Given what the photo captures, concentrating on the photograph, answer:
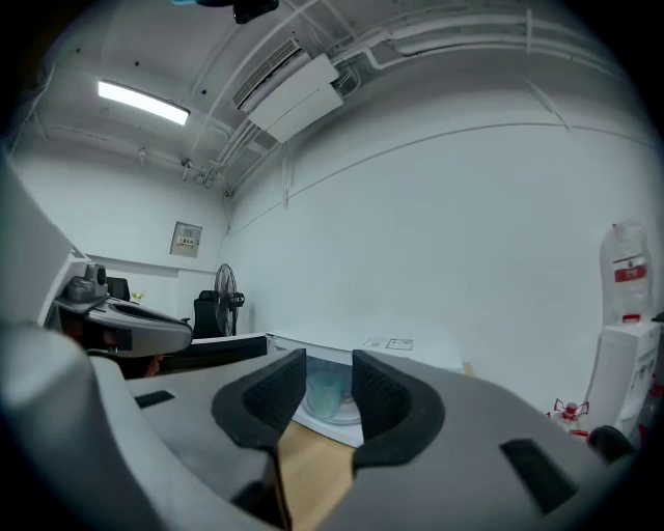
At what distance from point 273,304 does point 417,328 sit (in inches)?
48.20

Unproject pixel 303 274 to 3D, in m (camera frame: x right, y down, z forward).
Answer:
(-0.222, 0.039, 1.248)

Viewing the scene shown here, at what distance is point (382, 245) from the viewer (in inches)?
36.10

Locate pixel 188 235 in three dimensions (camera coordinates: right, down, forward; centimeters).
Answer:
(-216.4, -51.1, 186.3)

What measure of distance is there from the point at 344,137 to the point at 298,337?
1701 mm

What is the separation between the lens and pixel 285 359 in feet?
0.30

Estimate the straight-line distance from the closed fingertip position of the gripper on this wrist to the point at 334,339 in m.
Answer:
0.24

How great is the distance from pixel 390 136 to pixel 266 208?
1.51 meters

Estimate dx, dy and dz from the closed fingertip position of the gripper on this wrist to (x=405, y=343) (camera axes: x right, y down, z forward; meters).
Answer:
(0.157, 0.098, 0.176)

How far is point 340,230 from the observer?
1101mm

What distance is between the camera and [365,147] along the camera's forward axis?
3.561 feet

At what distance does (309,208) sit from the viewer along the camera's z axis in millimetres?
1323

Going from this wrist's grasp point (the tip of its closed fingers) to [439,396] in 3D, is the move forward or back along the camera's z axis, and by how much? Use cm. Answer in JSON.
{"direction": "back", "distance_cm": 6.7}

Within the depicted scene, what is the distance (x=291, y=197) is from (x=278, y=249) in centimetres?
55.7

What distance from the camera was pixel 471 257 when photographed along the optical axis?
631 millimetres

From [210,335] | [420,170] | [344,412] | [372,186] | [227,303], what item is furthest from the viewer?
[210,335]

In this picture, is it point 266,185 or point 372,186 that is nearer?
point 372,186

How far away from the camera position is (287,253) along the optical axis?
1396mm

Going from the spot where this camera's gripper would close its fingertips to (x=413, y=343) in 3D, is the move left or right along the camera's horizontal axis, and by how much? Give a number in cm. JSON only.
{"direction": "right", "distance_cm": 17.4}

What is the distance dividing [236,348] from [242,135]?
2349 mm

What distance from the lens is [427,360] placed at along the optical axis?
0.20 metres

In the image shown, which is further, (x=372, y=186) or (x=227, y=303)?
(x=227, y=303)

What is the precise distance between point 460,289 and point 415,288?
0.23 metres

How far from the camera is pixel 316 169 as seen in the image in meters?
1.37

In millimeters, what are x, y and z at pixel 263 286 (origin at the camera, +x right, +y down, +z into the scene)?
(-715, 182, 1565)

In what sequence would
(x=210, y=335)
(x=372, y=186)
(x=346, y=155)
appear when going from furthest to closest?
(x=210, y=335) > (x=346, y=155) > (x=372, y=186)

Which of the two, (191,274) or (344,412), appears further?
(191,274)
